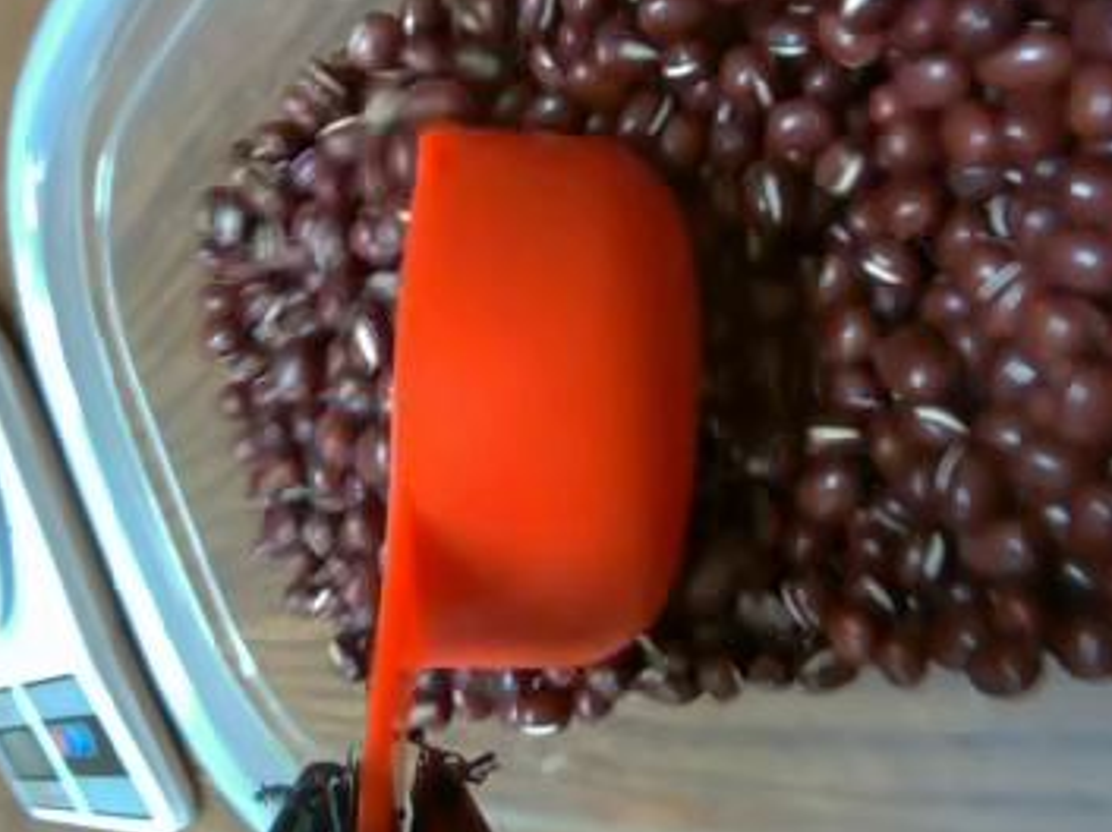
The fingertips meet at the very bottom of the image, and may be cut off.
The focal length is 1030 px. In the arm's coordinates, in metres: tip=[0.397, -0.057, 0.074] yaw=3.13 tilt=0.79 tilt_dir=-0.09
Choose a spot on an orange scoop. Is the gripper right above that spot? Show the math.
Orange scoop: pixel (546, 401)
Spot straight below the gripper: (660, 646)
Gap right in the picture ~ -0.001 m
Gap up in the picture ~ 0.036 m
Picture right, in the arm's axes = (cos(yaw), sin(yaw)) = (cos(3.13), sin(3.13)) = (-1.000, 0.012)
Picture up, in the arm's axes = (-sin(yaw), cos(yaw)) = (-0.012, -1.000)
Move = gap right * picture right + gap up * picture up = -0.001 * (-1.000, 0.012) + 0.036 * (-0.012, -1.000) = (0.001, -0.036) m
Goal = tip + move = (0.397, -0.057) + (0.001, -0.036) = (0.398, -0.093) m
Length of the move = sqrt(0.001**2 + (-0.036)**2) = 0.036 m
Lined up (within 0.02 m)? 0.036 >= 0.02, so no
